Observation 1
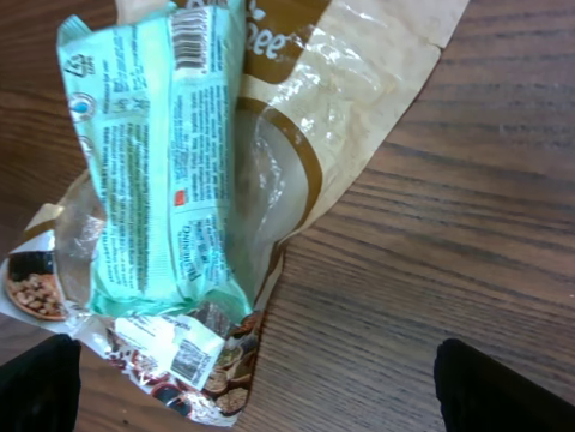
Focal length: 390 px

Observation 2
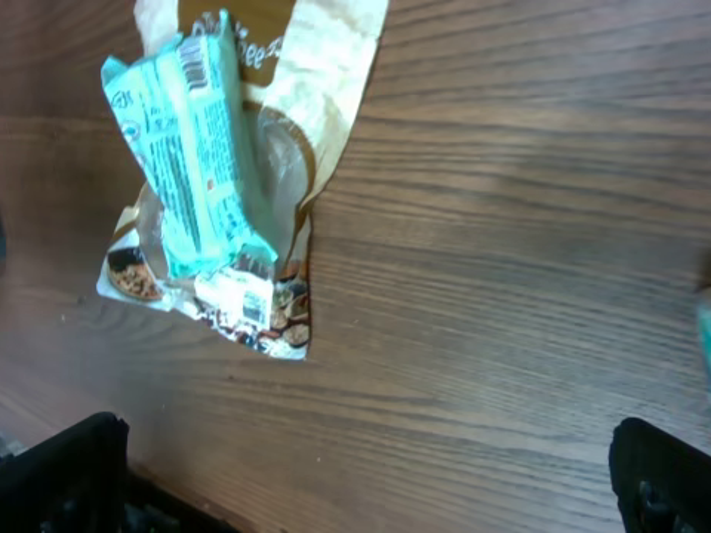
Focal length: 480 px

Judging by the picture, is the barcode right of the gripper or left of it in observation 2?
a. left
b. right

a. left

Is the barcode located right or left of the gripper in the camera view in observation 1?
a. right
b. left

b. left

